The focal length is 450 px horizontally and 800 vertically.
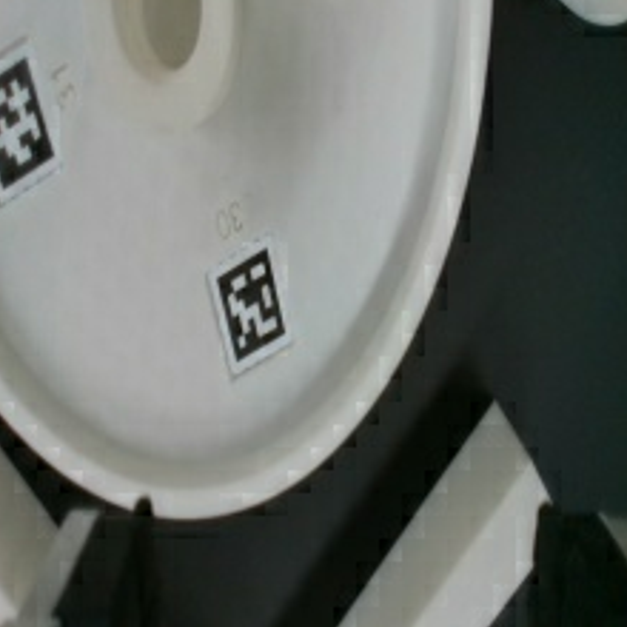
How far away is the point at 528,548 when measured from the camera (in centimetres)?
16.2

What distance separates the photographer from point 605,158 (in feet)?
0.56

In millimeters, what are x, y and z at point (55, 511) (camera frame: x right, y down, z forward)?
(-103, 45, 182)

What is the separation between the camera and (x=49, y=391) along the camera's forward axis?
174 millimetres

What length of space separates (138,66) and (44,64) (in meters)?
0.03

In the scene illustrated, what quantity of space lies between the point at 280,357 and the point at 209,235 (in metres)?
0.04

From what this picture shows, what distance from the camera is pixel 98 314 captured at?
0.17 metres

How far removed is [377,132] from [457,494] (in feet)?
0.28

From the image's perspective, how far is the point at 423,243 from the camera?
0.17 metres

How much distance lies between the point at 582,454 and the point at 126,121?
194 millimetres

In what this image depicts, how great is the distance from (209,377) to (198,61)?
0.222ft

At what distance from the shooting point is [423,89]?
0.16 meters

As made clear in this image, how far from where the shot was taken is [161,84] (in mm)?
148

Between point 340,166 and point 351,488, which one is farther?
point 351,488

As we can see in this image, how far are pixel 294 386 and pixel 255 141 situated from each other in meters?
0.06

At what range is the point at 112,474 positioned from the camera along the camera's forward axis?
0.18 metres

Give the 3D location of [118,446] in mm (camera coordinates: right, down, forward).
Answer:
(-77, 29, 179)

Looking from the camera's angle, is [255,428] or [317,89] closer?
[317,89]

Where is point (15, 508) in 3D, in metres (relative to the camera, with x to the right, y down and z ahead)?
(-0.112, 0.041, 0.171)

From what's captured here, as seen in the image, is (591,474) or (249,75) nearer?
(249,75)

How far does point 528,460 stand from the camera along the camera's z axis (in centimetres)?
16.1
